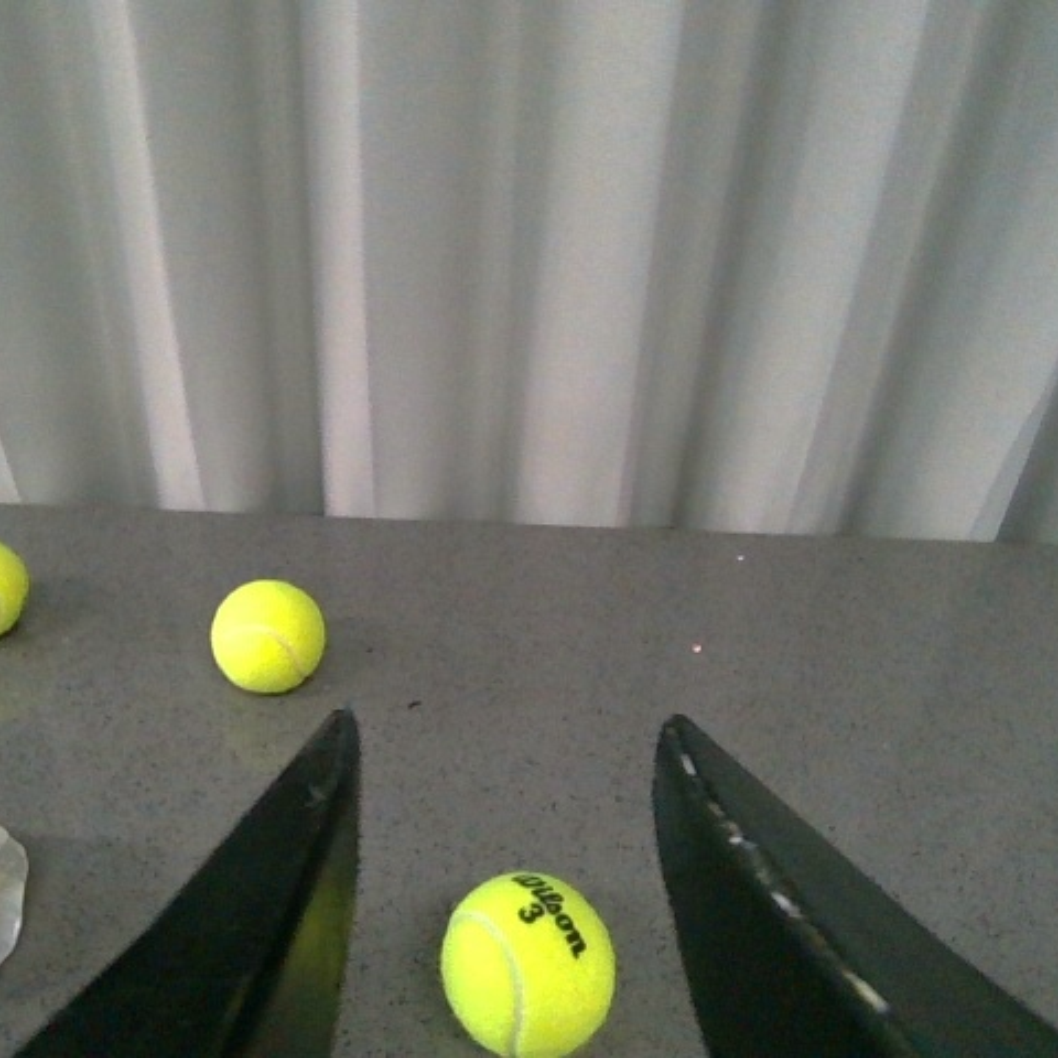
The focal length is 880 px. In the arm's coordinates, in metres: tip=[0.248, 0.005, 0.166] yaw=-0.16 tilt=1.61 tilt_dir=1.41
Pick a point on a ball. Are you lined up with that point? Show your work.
Ball: pixel (530, 953)
Going straight down, the gripper lands: below the picture
Gap right in the picture ~ 0.029 m
Gap up in the picture ~ 0.134 m
Picture right, in the arm's axes = (cos(yaw), sin(yaw)) = (cos(-0.16), sin(-0.16)) = (0.987, -0.159)
Picture up, in the arm's axes = (-sin(yaw), cos(yaw)) = (0.159, 0.987)
Move = gap right * picture right + gap up * picture up = 0.029 * (0.987, -0.159) + 0.134 * (0.159, 0.987) = (0.050, 0.128) m
Goal = tip + move = (0.248, 0.005) + (0.050, 0.128) = (0.298, 0.133) m
Distance to move = sqrt(0.050**2 + 0.128**2) = 0.137 m
Lined up (within 0.02 m)? 0.137 >= 0.02, so no
